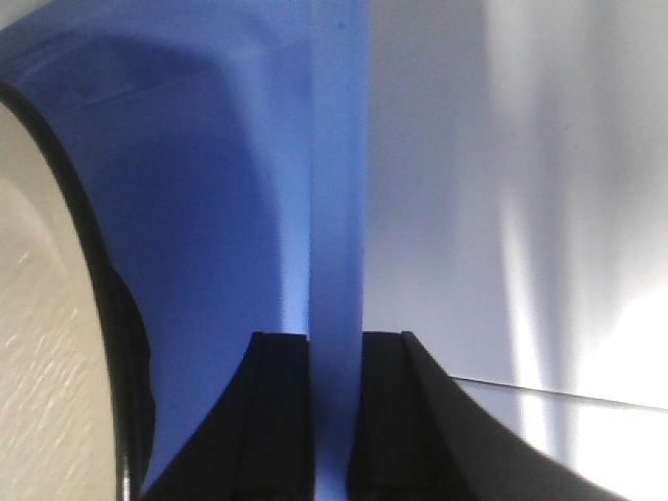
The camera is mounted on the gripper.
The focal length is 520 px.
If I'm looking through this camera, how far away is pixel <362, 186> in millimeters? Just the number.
83

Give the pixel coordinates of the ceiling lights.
not found

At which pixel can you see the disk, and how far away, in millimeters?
<43, 312>, 179 mm

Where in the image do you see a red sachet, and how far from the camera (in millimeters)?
not in view

